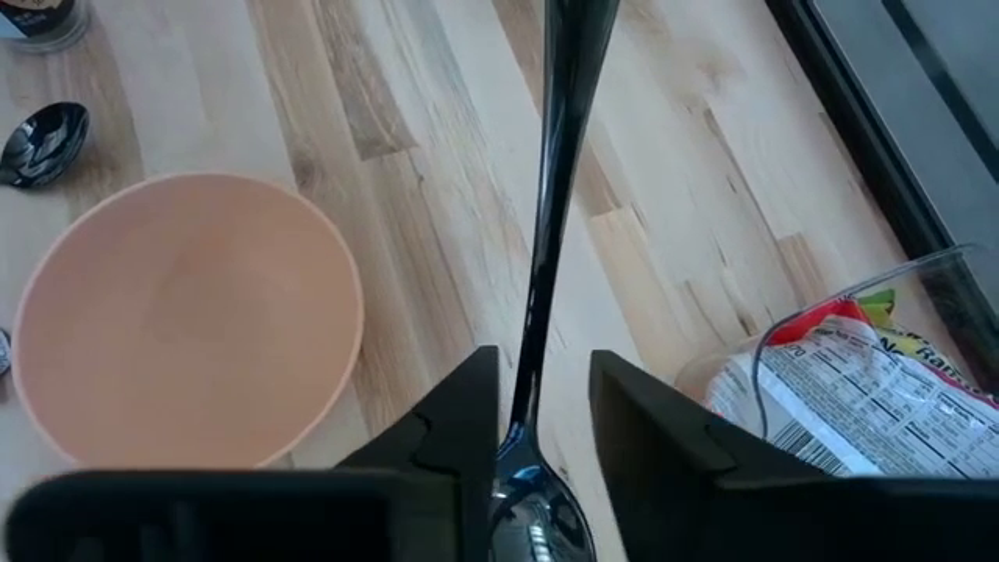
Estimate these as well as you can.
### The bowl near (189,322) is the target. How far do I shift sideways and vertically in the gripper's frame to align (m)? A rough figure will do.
0.19 to the left, 0.07 down

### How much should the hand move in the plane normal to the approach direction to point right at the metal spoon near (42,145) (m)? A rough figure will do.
0.28 to the left, 0.03 up

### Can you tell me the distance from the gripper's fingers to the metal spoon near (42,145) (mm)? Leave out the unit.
351

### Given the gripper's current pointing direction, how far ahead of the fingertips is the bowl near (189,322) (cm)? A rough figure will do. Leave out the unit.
16

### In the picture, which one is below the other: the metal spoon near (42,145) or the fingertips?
the fingertips

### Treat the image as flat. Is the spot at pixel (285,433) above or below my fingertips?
below

